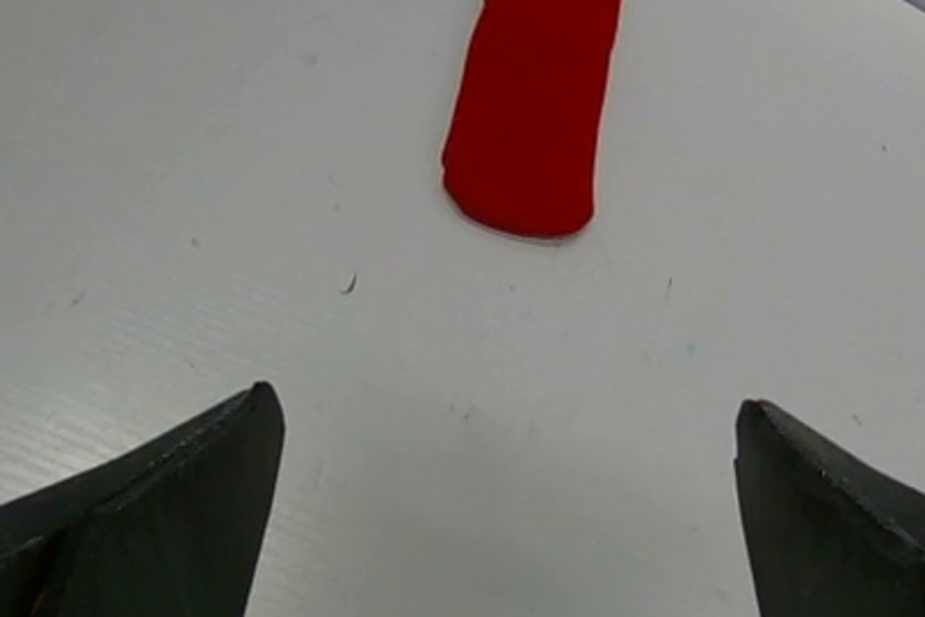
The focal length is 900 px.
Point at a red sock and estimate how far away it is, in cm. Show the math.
Position in the image: (533, 97)
Endpoints: (471, 39), (609, 60)
Size in pixels = √((609 − 471)² + (60 − 39)²) = 140 px
Actual size ≈ 7.9 cm
Depth = focal length × actual size ÷ size in pixels = 900 × 7.9 ÷ 140 = 50.8 cm
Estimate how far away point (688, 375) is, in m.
0.453
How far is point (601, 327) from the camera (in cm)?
44.5
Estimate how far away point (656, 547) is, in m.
0.412
